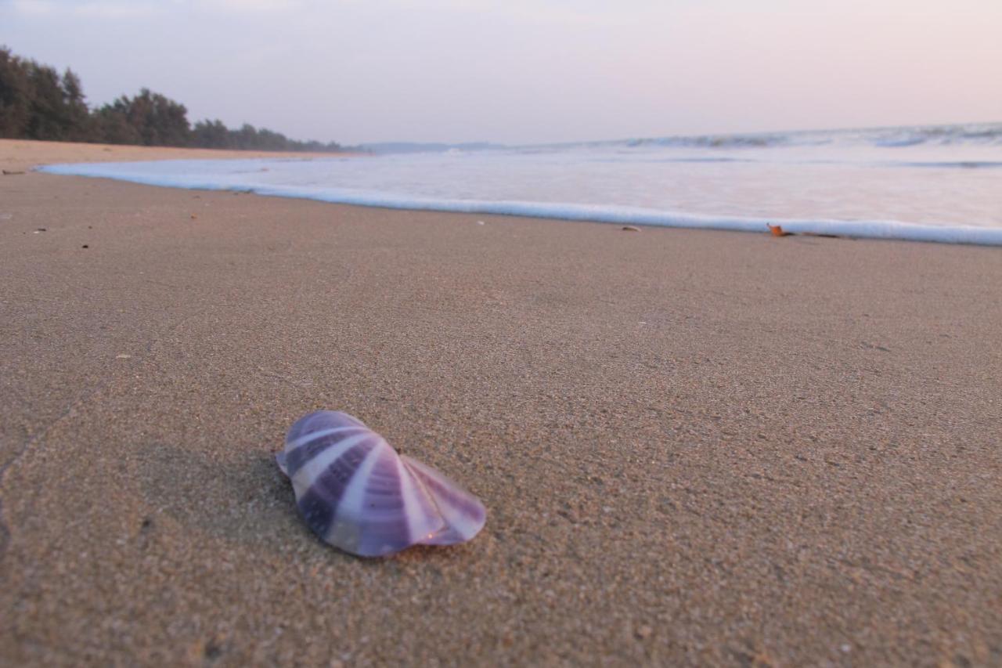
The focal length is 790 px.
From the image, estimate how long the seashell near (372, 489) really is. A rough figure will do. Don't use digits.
Five centimetres
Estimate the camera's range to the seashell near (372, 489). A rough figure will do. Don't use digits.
Nineteen centimetres
